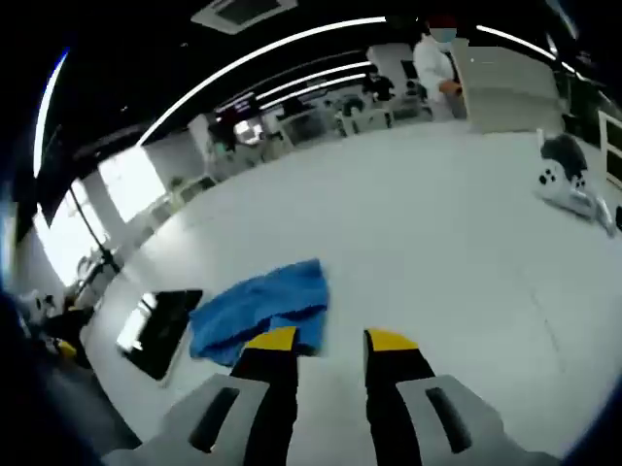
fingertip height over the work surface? The drop is 0.037m.
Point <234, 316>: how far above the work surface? It's 0.017m up.
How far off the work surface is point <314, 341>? Its height is 0.000m.
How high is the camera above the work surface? It's 0.153m up.
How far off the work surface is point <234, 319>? It's 0.017m up.
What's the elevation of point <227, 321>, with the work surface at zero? It's 0.017m up.
